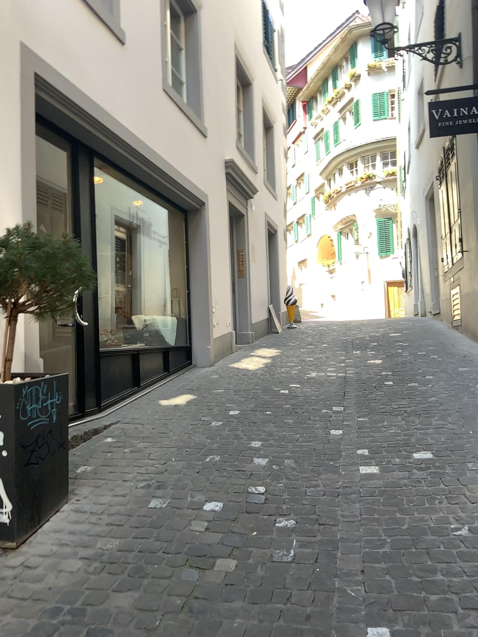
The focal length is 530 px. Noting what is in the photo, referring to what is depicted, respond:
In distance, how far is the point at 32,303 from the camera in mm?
2615

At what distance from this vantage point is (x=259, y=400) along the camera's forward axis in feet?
15.9

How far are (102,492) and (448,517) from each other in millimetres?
1815

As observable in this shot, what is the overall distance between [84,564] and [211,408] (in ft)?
7.97

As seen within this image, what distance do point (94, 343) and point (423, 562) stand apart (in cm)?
316

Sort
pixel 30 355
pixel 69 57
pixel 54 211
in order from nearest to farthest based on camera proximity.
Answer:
pixel 30 355
pixel 69 57
pixel 54 211

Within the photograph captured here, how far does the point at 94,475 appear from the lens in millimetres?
3227

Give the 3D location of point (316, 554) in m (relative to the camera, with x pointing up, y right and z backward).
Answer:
(-1.02, 0.33, -2.28)

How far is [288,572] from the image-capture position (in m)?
2.16

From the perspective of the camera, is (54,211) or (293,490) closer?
(293,490)

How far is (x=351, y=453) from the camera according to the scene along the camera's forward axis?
11.2 feet

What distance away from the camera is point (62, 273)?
8.50 ft

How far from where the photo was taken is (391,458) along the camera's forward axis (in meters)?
3.28

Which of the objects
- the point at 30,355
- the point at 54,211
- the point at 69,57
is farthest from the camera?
the point at 54,211

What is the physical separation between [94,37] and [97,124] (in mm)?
769

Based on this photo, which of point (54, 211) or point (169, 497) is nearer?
point (169, 497)

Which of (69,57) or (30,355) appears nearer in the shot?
(30,355)

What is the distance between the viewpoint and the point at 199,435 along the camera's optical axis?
12.8 ft

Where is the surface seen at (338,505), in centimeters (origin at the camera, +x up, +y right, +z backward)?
(-96, 50, -271)

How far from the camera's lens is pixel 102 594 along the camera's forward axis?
2.06 m

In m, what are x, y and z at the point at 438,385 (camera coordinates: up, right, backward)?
(-0.64, 1.84, -4.91)

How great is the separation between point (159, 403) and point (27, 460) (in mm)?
2317

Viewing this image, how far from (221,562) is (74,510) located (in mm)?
946
